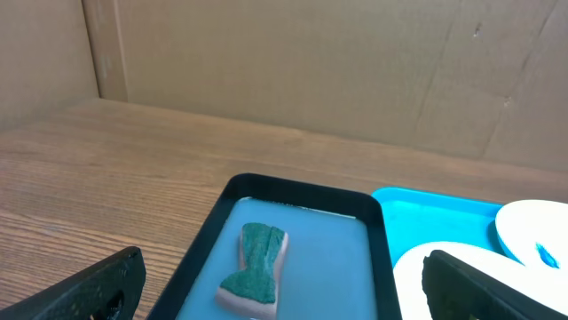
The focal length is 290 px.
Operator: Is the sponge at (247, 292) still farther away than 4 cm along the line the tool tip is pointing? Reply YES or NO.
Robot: YES
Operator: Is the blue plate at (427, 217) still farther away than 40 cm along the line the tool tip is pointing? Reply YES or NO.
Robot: NO
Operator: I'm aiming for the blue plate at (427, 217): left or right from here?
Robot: right
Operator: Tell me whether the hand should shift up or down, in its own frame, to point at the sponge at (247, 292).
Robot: down
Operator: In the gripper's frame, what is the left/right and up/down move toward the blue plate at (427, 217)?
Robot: right: 195 mm, then down: 171 mm
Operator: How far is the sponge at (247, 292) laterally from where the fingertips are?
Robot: left: 31 mm
